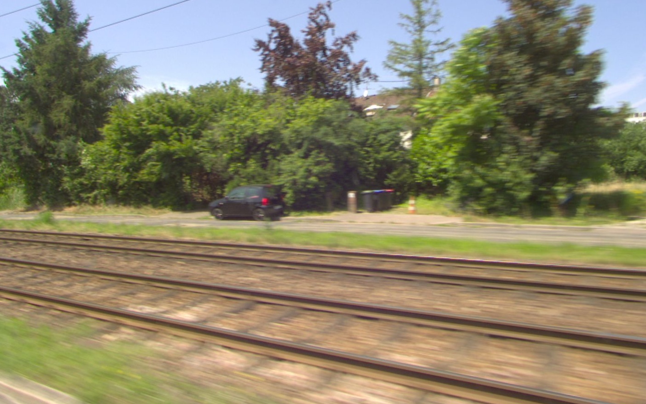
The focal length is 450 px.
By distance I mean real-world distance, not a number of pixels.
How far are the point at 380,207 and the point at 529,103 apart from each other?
25.0 ft

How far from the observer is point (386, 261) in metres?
8.85

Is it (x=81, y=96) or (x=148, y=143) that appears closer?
(x=148, y=143)

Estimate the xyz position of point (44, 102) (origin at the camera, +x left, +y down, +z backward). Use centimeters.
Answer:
(1908, -651, -3060)

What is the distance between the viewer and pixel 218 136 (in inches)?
935

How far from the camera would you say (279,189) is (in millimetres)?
20782

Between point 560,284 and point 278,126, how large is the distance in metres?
17.4

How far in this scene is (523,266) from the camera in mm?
7628

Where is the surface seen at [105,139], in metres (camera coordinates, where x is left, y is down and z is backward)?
(13.33, -3.70, -27.50)

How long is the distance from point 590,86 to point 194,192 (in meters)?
25.2

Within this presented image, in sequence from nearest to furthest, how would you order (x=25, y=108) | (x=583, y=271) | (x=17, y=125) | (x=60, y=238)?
(x=583, y=271)
(x=60, y=238)
(x=17, y=125)
(x=25, y=108)

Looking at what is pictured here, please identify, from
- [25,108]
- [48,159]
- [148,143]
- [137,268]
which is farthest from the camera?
[48,159]

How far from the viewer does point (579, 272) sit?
23.7ft

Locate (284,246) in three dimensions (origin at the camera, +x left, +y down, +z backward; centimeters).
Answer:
(93, 102, -1086)

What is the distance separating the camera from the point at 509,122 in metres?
15.2

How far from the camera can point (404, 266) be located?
27.3ft

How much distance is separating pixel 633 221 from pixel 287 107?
16.6 metres

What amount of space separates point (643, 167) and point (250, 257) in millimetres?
58365

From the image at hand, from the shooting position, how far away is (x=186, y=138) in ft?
76.1

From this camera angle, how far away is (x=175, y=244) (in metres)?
11.8

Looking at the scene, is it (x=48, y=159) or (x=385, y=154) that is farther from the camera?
(x=48, y=159)

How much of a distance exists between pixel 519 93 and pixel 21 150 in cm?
3001

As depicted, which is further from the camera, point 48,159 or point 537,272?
point 48,159
